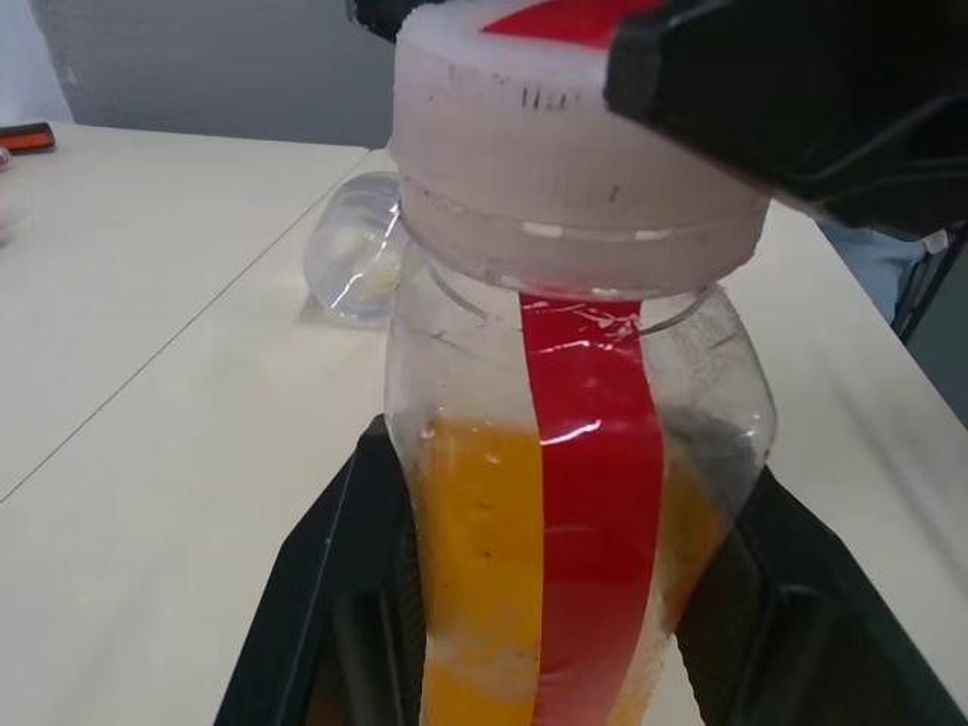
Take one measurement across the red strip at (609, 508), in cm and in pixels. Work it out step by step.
True size ~ 1.1 cm
Edges: (545, 510), (658, 507)
Size in pixels = sqrt((658 - 545)**2 + (510 - 507)**2) = 113 px
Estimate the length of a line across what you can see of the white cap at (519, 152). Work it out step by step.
True size ~ 3.7 cm
Edges: (396, 58), (696, 288)
Size in pixels = sqrt((696 - 396)**2 + (288 - 58)**2) = 378 px
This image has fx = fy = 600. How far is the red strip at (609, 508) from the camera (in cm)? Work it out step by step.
Distance = focal length * true size / size in pixels = 600 * 1.1 / 113 = 5.8 cm
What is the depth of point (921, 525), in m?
0.229
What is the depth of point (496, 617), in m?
0.066
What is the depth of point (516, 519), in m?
0.059
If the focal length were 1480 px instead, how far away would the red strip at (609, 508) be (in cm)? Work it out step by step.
Distance = focal length * true size / size in pixels = 1480 * 1.1 / 113 = 14.4 cm
